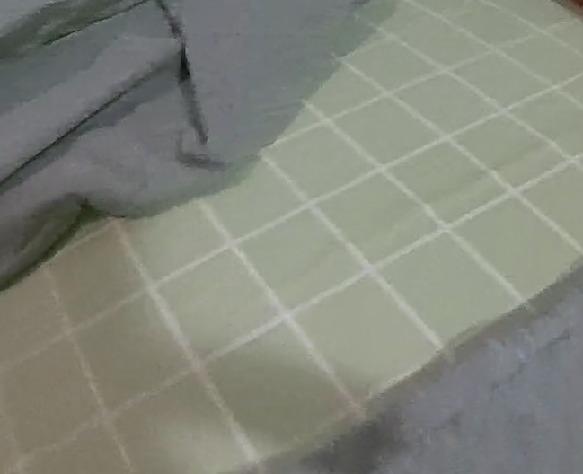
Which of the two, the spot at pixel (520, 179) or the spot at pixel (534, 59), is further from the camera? The spot at pixel (534, 59).
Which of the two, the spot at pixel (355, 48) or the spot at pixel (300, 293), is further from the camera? The spot at pixel (355, 48).
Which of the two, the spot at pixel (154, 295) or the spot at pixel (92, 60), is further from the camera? The spot at pixel (92, 60).
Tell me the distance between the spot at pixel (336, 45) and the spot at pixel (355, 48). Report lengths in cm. 1.3 centimetres.
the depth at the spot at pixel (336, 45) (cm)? 39.5 centimetres.
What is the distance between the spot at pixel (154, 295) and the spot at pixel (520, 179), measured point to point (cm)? 17.3 centimetres.
